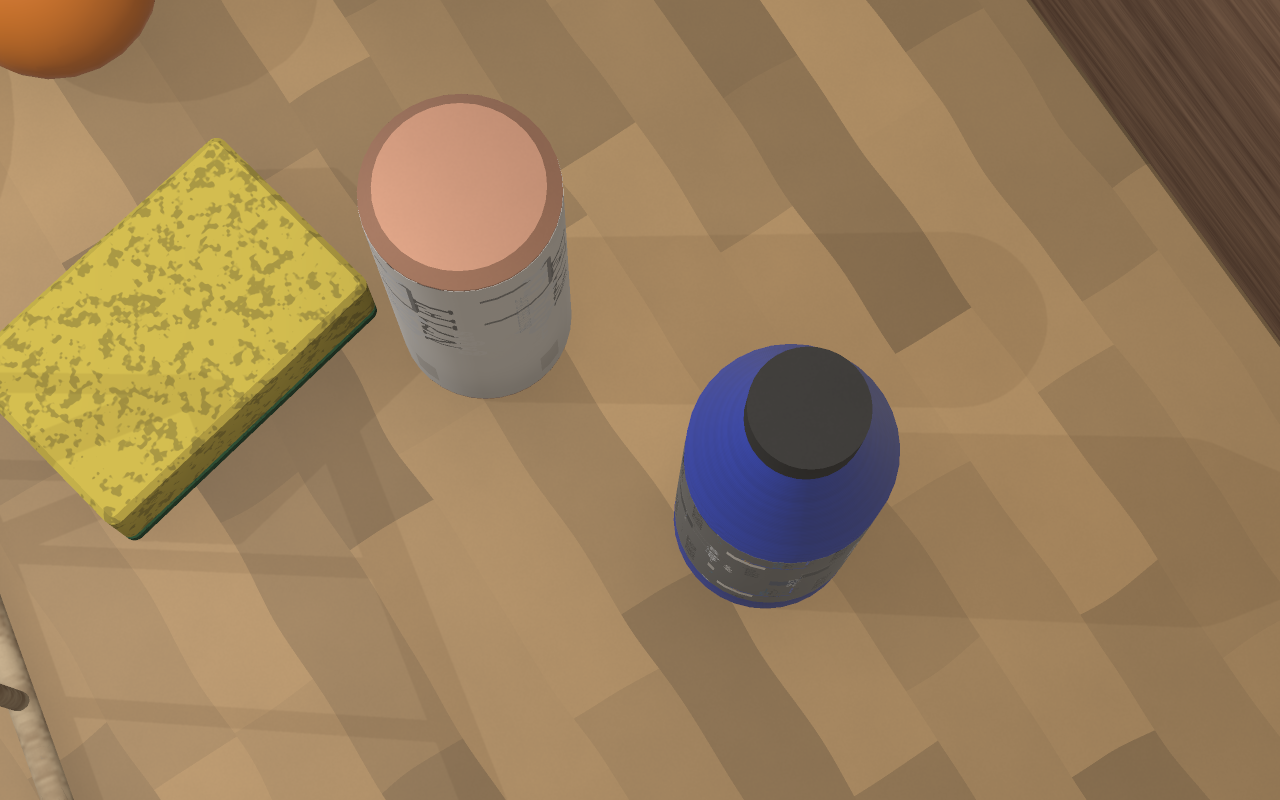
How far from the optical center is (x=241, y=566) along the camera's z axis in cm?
67.5

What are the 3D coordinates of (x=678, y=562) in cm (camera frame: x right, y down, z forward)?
(1.2, 5.0, 67.7)

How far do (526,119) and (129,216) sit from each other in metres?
0.158

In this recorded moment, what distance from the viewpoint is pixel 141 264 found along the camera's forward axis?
66.2cm

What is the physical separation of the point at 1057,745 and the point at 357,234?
0.269m

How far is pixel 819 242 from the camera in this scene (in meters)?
0.700

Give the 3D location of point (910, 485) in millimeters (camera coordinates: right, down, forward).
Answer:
(84, 27, 684)

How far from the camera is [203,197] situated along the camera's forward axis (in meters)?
0.667

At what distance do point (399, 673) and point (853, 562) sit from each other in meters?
0.143

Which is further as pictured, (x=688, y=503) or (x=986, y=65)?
(x=986, y=65)

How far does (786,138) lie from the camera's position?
0.708 meters

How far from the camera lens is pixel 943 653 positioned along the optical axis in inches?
26.47

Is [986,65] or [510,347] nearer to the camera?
[510,347]

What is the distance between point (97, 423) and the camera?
2.136 ft

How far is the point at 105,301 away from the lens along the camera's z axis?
0.659 m

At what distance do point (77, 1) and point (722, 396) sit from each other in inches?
9.57

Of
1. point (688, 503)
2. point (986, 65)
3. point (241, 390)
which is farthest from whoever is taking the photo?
point (986, 65)
